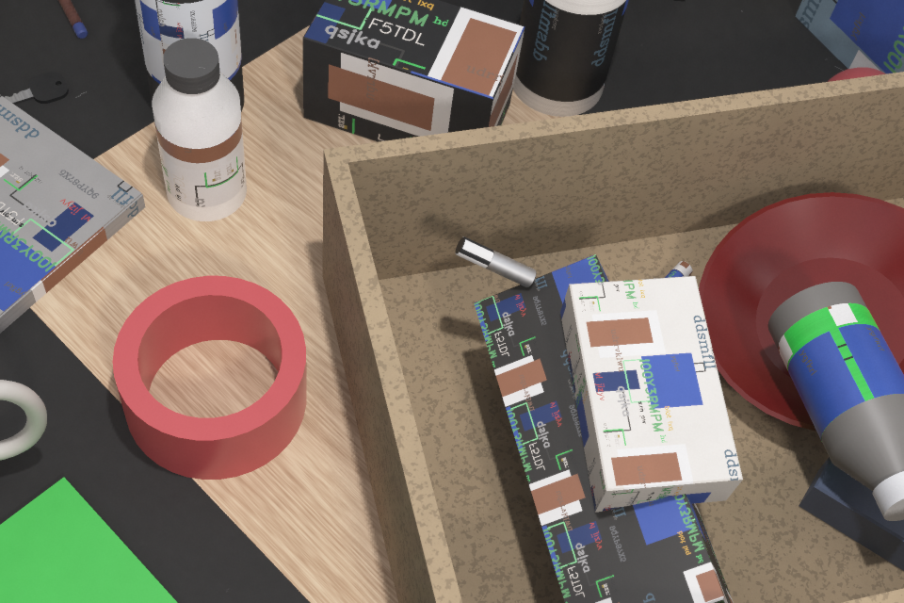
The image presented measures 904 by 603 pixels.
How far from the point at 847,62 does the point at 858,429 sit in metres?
0.36

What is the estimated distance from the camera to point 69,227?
74.1 centimetres

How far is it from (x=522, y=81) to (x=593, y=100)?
0.05m

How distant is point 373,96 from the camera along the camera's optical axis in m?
0.78

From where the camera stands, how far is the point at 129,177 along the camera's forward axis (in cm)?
78.1

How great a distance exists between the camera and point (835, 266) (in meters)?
0.75

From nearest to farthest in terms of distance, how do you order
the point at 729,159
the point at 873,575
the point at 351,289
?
1. the point at 351,289
2. the point at 873,575
3. the point at 729,159

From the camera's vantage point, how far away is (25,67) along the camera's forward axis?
2.700ft

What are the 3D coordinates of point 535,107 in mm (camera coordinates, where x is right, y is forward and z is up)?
(56, 841, 131)

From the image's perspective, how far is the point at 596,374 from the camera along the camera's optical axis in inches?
23.56

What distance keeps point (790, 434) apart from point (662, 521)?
16.8 cm

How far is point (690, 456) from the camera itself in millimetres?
582

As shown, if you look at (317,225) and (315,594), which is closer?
(315,594)

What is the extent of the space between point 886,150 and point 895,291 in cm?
9.6

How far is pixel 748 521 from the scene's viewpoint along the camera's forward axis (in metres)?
0.69

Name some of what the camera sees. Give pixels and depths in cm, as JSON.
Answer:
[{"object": "key", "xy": [42, 89], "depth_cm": 81.0}]

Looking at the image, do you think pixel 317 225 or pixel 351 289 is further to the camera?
pixel 317 225

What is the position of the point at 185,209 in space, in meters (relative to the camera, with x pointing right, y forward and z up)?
(-0.163, 0.761, 0.056)
